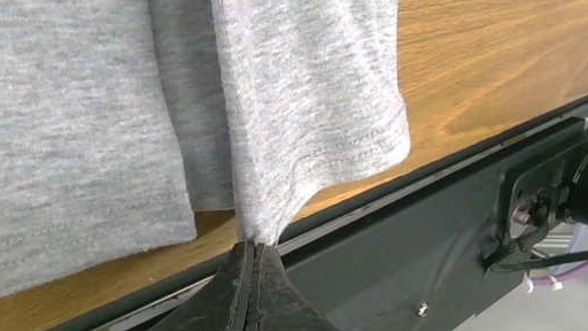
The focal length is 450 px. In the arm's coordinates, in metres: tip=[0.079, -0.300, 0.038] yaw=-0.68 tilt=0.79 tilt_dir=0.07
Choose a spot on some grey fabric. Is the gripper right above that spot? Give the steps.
Grey fabric: at (45, 172)
Where the gripper would land: (212, 224)
Error right in the image: about -0.054 m
Error up in the image: about 0.032 m
Image right, in the arm's axes = (cos(yaw), sin(yaw)) = (cos(-0.68), sin(-0.68)) = (0.778, -0.629)
Image up, in the arm's axes = (-sin(yaw), cos(yaw)) = (0.629, 0.778)
Move = error right * image right + error up * image up = -0.054 * (0.778, -0.629) + 0.032 * (0.629, 0.778) = (-0.022, 0.059) m
Target = tip + move = (0.079, -0.300) + (-0.022, 0.059) = (0.057, -0.241) m
Length of the move = sqrt((-0.022)^2 + 0.059^2) = 0.063 m
Lined up (within 0.02 m)? 0.063 >= 0.02, so no
